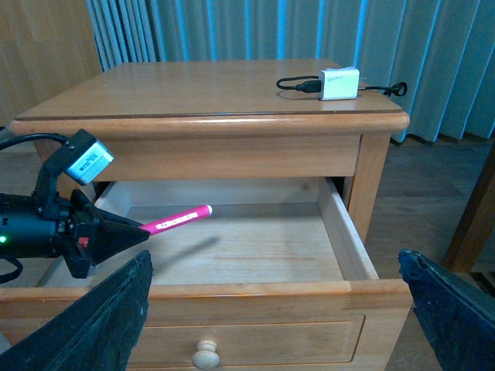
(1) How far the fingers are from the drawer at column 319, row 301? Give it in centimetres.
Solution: Around 18.2 cm.
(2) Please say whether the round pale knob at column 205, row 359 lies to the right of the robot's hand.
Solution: No.
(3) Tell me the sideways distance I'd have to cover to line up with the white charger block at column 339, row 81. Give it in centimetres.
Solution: Right by 11.0 cm.
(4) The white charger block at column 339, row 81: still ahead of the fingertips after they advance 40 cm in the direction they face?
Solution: No.
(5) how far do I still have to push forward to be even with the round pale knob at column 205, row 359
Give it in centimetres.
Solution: Around 8.6 cm.
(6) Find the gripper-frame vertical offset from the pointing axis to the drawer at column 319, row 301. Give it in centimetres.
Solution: Down by 14.2 cm.
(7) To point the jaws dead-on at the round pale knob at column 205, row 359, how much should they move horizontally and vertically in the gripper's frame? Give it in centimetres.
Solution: Left by 4.7 cm, then down by 20.1 cm.
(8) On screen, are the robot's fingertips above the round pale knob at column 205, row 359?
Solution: Yes.
